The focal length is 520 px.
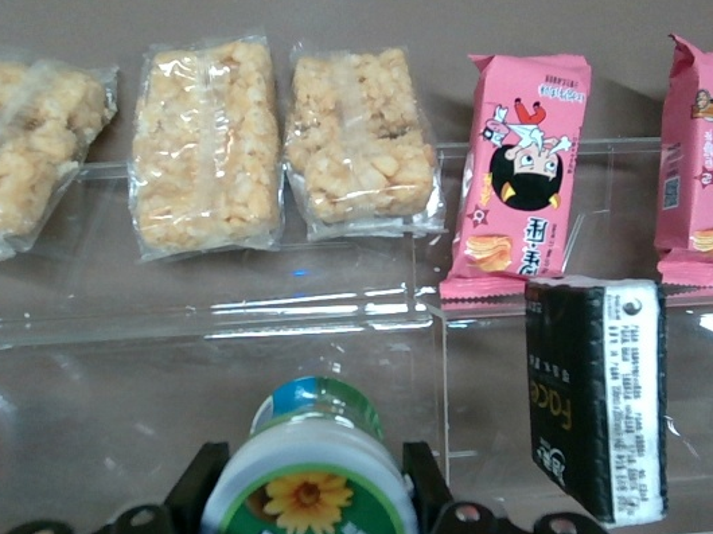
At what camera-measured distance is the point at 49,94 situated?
0.826 feet

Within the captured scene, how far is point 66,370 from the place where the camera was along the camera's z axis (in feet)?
0.901

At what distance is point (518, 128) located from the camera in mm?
233

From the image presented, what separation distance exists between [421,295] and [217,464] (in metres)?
0.171

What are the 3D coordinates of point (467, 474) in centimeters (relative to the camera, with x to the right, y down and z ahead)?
(6.2, 11.7, 28.8)

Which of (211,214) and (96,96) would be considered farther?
(96,96)

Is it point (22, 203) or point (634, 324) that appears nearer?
point (634, 324)

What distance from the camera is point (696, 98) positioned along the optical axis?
242 millimetres

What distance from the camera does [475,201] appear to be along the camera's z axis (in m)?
0.232

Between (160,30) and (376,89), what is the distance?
0.127 m

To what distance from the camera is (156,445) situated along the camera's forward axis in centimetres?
27.7

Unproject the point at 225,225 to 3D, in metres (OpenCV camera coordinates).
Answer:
(-0.059, -0.019, 0.233)

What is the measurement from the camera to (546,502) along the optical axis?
29.1 centimetres

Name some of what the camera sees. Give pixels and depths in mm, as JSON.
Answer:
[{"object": "black packet", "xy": [596, 398], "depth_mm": 157}]

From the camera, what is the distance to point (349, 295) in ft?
0.939

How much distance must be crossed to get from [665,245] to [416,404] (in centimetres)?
15.0

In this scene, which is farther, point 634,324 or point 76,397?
point 76,397

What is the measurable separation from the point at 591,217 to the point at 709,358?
110 mm
